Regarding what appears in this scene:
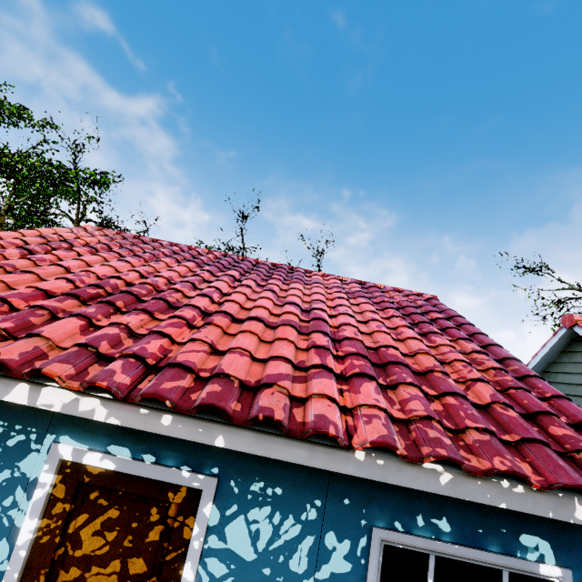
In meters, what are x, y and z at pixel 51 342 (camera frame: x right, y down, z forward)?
(-2.49, 0.53, 3.03)

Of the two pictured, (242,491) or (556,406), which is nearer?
(242,491)

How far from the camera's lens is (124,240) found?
297 inches

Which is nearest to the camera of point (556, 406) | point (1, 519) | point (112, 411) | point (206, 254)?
point (112, 411)

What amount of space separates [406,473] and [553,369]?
24.2 ft

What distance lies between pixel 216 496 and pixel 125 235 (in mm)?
7516

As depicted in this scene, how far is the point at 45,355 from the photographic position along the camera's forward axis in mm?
2893

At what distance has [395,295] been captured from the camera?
7.57 meters

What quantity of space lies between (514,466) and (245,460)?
248 cm

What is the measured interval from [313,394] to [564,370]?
24.9 feet

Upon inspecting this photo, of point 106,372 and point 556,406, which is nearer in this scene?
point 106,372

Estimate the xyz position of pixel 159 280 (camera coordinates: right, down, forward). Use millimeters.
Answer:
(-2357, -188, 5219)

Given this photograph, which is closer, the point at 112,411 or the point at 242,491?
the point at 112,411

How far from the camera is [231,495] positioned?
2.98 meters

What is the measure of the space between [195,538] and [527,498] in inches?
120

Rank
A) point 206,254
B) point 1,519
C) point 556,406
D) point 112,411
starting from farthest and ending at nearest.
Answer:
1. point 206,254
2. point 556,406
3. point 1,519
4. point 112,411

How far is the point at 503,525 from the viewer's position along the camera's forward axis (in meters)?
2.99

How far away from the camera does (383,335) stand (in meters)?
4.76

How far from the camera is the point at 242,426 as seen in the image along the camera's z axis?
2555mm

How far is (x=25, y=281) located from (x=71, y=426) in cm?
253

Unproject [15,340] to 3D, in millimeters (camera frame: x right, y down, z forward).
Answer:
(-2877, 518, 3043)

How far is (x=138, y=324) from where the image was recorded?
3.69 meters

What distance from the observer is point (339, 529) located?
294 cm
